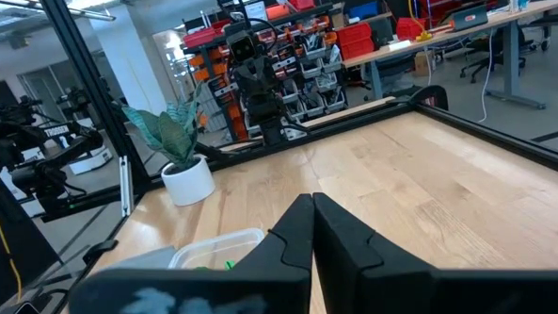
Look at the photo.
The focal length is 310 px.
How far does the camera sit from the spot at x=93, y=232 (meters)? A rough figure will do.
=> about 2.59 m
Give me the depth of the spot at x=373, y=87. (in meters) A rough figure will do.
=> about 2.52 m
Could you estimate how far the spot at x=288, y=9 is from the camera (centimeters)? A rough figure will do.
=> about 210 cm
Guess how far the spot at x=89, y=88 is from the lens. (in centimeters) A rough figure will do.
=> about 68 cm
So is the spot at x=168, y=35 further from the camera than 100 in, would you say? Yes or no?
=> yes
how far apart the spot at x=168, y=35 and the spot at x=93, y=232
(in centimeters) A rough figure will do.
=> about 301 cm
